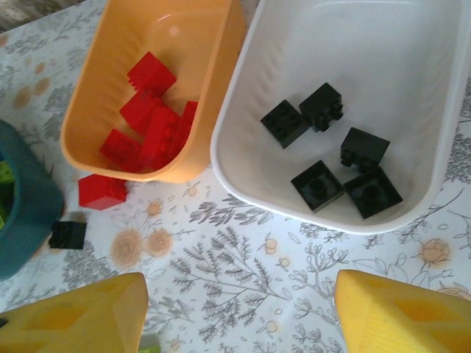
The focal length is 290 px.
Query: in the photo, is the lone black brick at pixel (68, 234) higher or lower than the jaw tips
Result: higher
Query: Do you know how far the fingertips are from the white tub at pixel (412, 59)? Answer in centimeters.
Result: 26.8
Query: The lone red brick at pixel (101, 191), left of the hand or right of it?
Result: left
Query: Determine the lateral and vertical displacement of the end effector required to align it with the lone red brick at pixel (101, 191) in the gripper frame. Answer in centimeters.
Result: 14.5 to the left and 7.2 down
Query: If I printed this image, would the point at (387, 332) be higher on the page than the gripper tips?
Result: no
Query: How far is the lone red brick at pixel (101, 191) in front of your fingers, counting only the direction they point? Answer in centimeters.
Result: 20.1
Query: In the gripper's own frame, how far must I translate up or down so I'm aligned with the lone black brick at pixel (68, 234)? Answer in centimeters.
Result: 12.4 down
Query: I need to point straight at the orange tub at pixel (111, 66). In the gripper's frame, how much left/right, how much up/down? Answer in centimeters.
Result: 14.9 to the left and 4.7 up
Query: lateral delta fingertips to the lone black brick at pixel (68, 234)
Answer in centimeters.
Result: 19.0 to the left
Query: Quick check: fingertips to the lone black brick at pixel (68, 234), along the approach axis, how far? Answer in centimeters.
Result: 19.6
